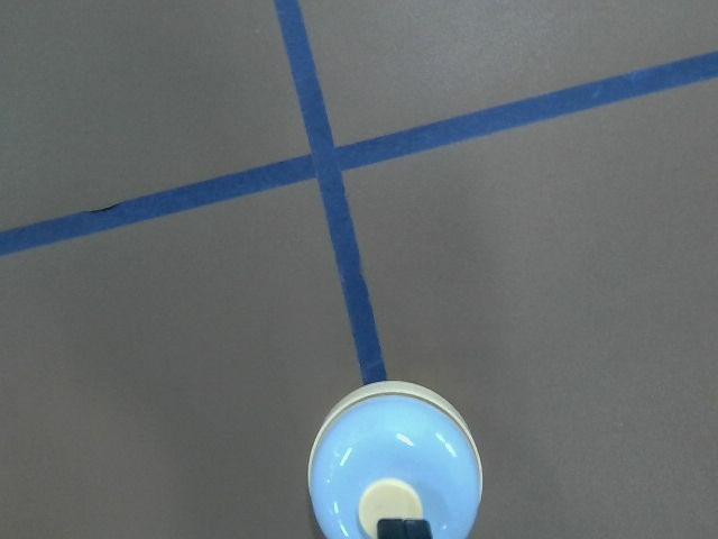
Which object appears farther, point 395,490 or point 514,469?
point 514,469

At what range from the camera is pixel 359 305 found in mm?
211

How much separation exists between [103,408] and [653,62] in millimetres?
265

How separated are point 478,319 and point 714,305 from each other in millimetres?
90

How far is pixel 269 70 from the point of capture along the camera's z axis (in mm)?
215

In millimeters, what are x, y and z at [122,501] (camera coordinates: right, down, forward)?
(-100, 99, 218)

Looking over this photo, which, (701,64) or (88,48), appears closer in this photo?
(701,64)

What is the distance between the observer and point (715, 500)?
19.9 centimetres

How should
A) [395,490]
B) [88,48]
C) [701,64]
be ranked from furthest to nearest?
[88,48], [701,64], [395,490]

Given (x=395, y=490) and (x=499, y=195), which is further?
(x=499, y=195)

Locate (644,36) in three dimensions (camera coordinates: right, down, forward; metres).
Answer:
(0.112, -0.091, 0.202)

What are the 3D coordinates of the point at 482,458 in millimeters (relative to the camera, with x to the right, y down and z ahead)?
(49, 76, 206)

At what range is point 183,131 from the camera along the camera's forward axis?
0.716 ft

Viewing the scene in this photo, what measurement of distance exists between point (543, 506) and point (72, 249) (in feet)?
0.73

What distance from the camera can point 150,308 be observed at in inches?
8.61

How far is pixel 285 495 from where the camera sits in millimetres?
212

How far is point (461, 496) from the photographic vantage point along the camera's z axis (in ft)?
0.57

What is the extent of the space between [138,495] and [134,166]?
0.456 ft

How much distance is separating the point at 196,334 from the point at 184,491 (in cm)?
6.6

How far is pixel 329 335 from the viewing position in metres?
0.21

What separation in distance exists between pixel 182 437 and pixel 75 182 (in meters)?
0.12

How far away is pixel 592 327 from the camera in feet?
0.67

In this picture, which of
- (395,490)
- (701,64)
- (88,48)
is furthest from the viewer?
(88,48)
